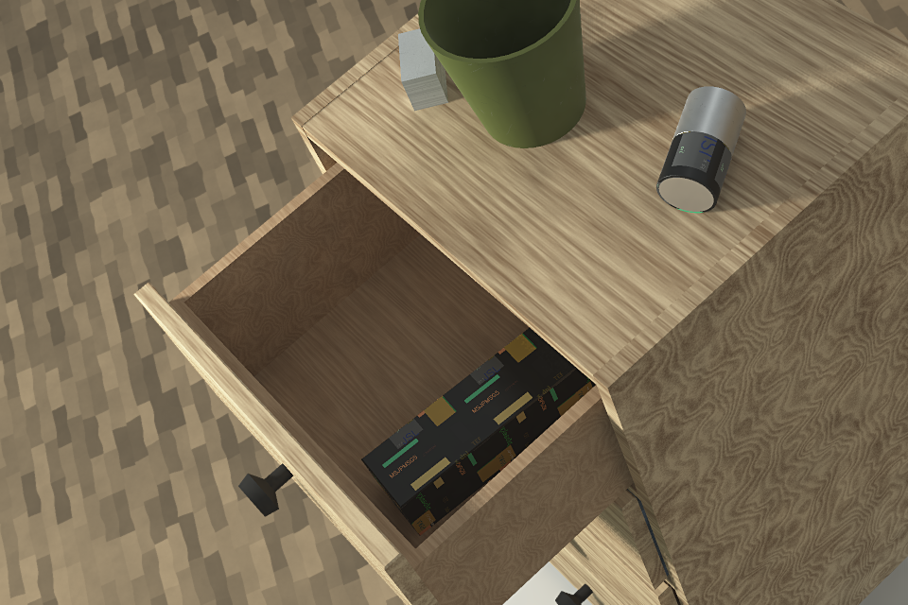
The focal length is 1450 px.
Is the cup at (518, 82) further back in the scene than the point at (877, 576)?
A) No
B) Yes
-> A
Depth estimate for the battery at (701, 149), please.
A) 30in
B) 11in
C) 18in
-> A
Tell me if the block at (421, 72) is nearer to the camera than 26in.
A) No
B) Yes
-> A
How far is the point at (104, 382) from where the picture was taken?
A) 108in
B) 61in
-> A
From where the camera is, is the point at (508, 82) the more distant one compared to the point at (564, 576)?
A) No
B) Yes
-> A
